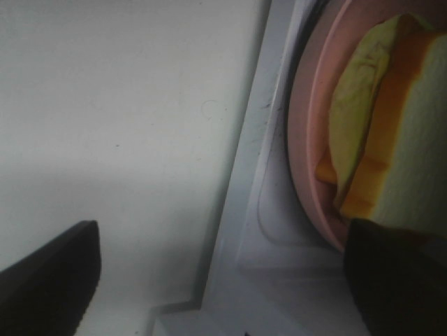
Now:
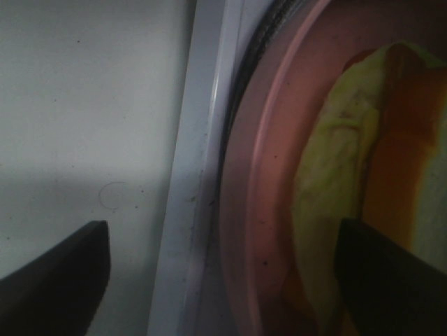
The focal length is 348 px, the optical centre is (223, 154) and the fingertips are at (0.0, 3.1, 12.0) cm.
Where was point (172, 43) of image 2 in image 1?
[255, 3]
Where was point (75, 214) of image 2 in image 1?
[187, 116]
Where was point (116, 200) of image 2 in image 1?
[211, 112]
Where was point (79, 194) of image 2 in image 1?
[190, 104]
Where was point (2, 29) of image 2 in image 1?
out of view
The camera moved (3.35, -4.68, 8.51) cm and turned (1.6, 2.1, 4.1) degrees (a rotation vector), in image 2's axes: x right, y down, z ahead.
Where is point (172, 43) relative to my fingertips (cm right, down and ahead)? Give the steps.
Match in image 1: (255, 3)
Lens distortion: small
Without the rotation = (255, 3) rotated by (-1.6, -2.1, -4.1) degrees = (232, 13)
Parallax in x = 232 - 172 = 60 px
Pixels from centre = 232 - 223 = 9 px
Depth = (focal length * move right - pixels from centre * move ahead) / parallax = (348 * 3.35 - 9 * 8.51) / 60 = (1165.8 - 76.59) / 60 = 1089.21 / 60 = 18.2 cm
Right of the camera = (x - centre x) * depth / focal length = (172 - 223) * 18.2 / 348 = -2.7 cm
Down from the camera = (y - centre y) * depth / focal length = (43 - 154) * 18.2 / 348 = -5.8 cm
Offset = (right, down, depth) - fingertips = (-2.7, -5.8, 18.2) - (0.0, 3.1, 12.0) = (-2.7, -8.9, 6.2) cm
Is that point where the fingertips would close? no
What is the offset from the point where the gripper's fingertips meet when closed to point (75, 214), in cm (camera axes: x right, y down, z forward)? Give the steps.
Match in image 1: (187, 116)
Lens distortion: small
Without the rotation = (187, 116) rotated by (-1.6, -2.1, -4.1) degrees = (172, 129)
Parallax in x = 172 - 75 = 97 px
Pixels from centre = 172 - 223 = -51 px
Depth = (focal length * move right - pixels from centre * move ahead) / parallax = (348 * 3.35 - (-51) * 8.51) / 97 = (1165.8 - (-434.01)) / 97 = 1599.81 / 97 = 16.5 cm
Right of the camera = (x - centre x) * depth / focal length = (75 - 223) * 16.5 / 348 = -7.0 cm
Down from the camera = (y - centre y) * depth / focal length = (214 - 154) * 16.5 / 348 = 2.8 cm
Offset = (right, down, depth) - fingertips = (-7.0, 2.8, 16.5) - (0.0, 3.1, 12.0) = (-7.0, -0.3, 4.5) cm
Is that point where the fingertips would close? no
